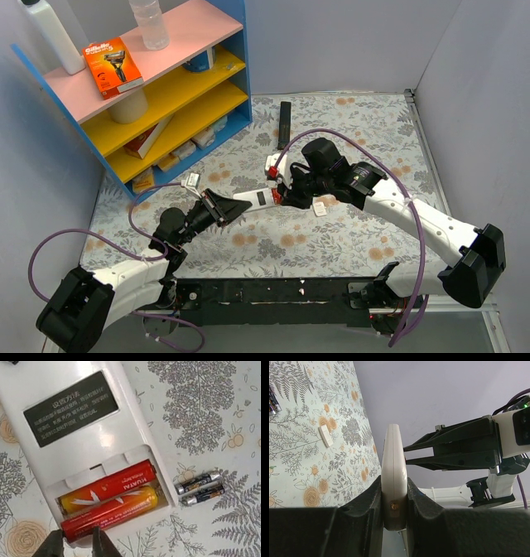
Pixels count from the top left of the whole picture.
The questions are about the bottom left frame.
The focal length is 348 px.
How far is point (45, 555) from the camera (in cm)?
11.1
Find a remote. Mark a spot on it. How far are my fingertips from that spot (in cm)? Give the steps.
Where the fingertips would meet: pixel (78, 537), depth ≈ 14.9 cm
Remote: pixel (63, 410), depth ≈ 14.4 cm
Forward = object depth - fingertip depth = 14.4 - 14.9 = -0.5 cm
Right of the fingertips ≈ -0.6 cm
Down from the fingertips ≈ -5.3 cm
Straight-line distance = √(forward² + right² + down²) = √((-0.5)² + (-0.6)² + (-5.3)²) = 5.4 cm
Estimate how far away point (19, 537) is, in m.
0.323
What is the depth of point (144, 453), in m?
0.149
